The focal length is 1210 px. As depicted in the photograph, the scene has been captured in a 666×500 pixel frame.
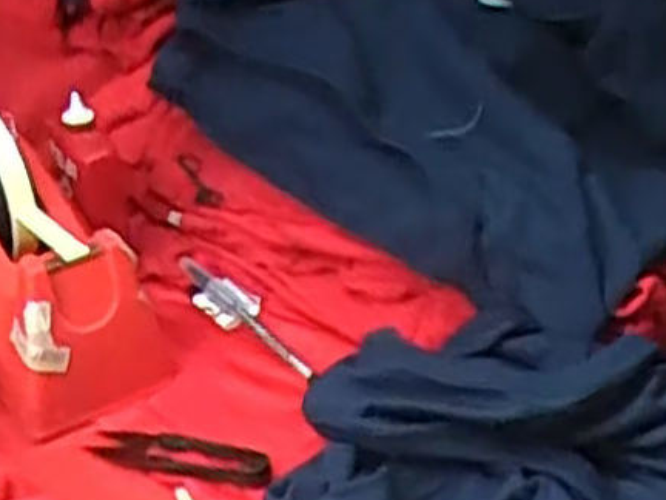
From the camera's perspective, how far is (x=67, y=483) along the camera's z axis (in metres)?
0.588

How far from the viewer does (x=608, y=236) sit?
1.733 feet

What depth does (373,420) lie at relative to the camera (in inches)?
20.38

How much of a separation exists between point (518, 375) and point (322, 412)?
0.287 ft

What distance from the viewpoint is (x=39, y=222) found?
0.601 meters

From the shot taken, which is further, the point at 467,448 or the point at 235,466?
the point at 235,466

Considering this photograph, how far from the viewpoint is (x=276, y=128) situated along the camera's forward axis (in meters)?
0.665

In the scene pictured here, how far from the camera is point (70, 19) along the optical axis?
2.361 feet

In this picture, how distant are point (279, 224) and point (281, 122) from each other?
5.6cm

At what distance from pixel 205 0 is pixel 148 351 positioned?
19.9 centimetres

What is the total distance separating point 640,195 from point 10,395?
1.078 feet

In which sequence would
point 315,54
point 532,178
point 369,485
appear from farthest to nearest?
point 315,54 > point 532,178 > point 369,485

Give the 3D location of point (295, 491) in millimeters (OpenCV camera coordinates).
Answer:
(-16, 103, 517)

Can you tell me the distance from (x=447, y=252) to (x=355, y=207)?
6.8 cm

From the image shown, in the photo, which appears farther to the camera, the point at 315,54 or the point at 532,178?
the point at 315,54

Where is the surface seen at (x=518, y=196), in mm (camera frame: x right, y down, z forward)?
(86, -24, 552)

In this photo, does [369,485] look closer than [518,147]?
Yes

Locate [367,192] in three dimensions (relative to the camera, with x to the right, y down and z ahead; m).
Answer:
(0.017, -0.028, 0.586)

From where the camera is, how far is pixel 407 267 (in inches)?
23.14

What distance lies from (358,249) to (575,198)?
13.2 centimetres

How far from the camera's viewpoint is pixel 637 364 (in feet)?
1.721

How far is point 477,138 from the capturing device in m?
0.594

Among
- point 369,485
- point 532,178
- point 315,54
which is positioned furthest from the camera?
point 315,54
